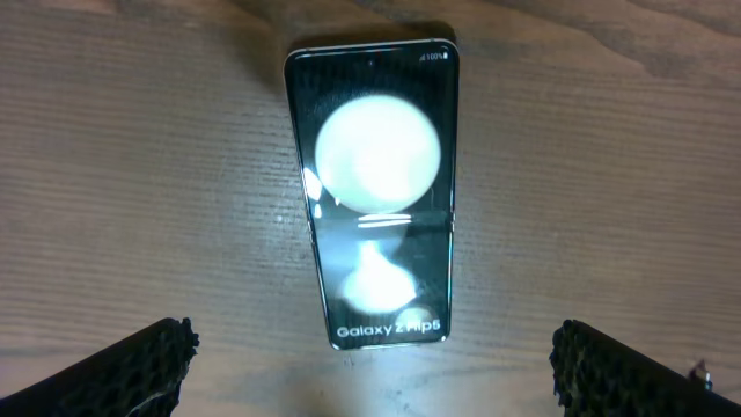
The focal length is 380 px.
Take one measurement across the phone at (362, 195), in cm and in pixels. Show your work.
True size: about 6.9 cm
Endpoints: (306, 200), (454, 188)
Apparent size = sqrt((454 - 306)^2 + (200 - 188)^2) = 148 px
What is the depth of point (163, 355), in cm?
8.6
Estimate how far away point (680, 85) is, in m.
0.166
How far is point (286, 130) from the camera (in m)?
0.168
